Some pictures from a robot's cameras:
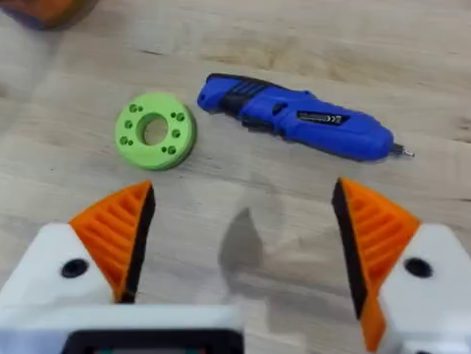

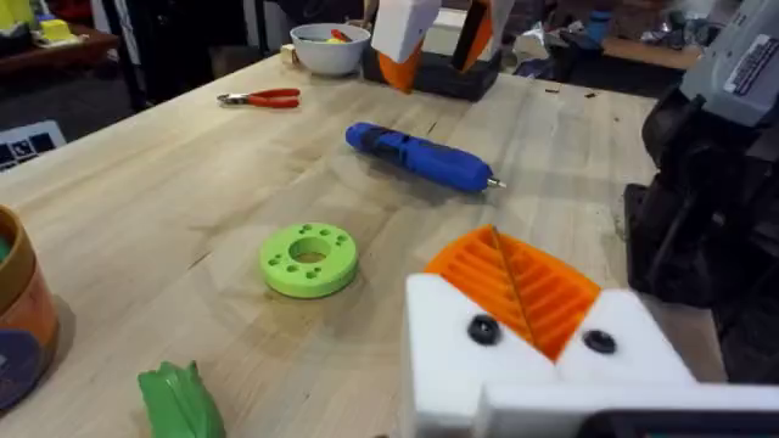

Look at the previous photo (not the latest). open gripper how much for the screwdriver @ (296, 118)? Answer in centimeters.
5.2 centimetres
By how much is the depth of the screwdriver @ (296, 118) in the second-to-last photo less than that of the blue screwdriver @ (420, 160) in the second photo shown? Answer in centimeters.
18.2 centimetres
